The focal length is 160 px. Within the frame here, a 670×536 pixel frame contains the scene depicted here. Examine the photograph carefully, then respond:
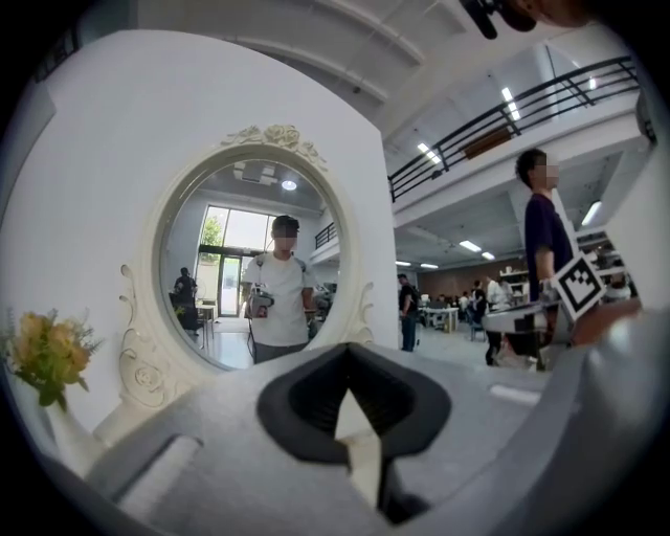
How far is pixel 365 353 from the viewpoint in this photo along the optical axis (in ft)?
0.298

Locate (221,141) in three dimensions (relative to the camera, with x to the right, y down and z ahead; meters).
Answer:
(-0.322, -0.334, 0.302)

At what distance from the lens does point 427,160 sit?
8.169 ft

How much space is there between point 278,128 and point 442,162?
322.8 centimetres

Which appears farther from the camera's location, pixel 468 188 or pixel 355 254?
pixel 468 188

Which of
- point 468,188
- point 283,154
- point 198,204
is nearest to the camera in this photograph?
point 198,204

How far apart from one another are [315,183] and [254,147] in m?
0.210

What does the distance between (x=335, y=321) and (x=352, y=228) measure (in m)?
0.267

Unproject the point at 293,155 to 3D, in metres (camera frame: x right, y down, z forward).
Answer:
(-0.140, -0.329, 0.407)

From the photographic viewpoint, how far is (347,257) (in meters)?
0.442

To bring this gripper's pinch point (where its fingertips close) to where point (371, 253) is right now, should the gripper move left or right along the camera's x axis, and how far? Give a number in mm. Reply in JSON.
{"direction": "right", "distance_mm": 96}

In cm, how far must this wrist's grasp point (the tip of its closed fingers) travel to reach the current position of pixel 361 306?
35.4

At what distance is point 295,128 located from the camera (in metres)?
0.427

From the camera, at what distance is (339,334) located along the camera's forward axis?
392 mm

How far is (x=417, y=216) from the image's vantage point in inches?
103.75

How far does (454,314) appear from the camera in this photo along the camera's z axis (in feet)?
13.944

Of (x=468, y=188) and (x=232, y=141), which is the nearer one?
(x=232, y=141)

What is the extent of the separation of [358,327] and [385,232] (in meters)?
0.367

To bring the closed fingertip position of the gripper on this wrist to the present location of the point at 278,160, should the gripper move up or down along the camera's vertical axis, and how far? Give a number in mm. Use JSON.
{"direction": "up", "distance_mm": 371}

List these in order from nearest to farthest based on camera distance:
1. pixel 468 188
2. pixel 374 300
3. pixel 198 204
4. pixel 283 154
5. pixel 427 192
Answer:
pixel 198 204 → pixel 283 154 → pixel 374 300 → pixel 468 188 → pixel 427 192

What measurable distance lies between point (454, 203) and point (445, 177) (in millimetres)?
452

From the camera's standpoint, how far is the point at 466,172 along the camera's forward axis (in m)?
1.736

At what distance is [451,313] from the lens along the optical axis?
425.1 cm

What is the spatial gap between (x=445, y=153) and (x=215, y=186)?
3630mm

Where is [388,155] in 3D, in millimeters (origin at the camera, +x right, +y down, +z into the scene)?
(1328, -3038, 3761)

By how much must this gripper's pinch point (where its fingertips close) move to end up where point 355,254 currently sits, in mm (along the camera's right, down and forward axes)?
(34, -84, 340)
